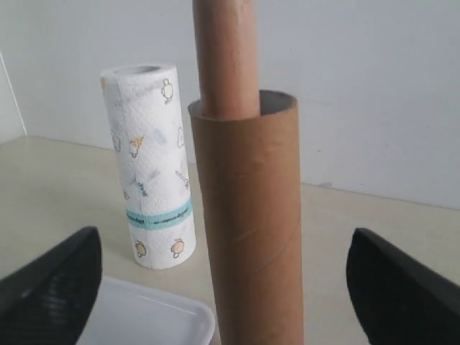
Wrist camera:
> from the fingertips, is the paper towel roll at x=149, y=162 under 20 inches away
Yep
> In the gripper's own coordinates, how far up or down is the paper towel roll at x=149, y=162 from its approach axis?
2.8 inches down
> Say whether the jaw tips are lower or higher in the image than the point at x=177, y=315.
Higher
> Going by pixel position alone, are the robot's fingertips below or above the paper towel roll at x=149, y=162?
Below
